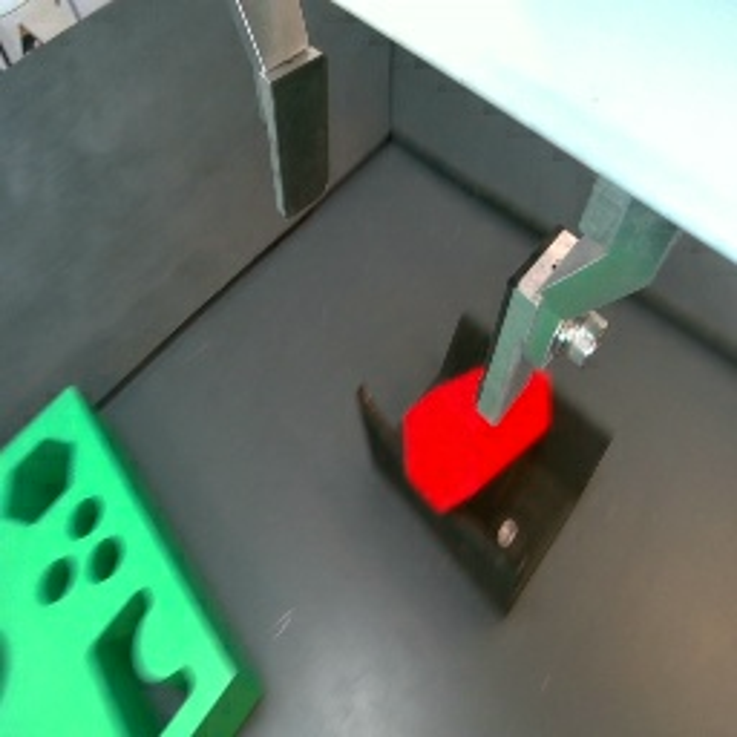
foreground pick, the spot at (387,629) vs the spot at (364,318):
The spot at (387,629).
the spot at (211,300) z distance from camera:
0.435 meters.
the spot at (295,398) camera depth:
0.375 meters.
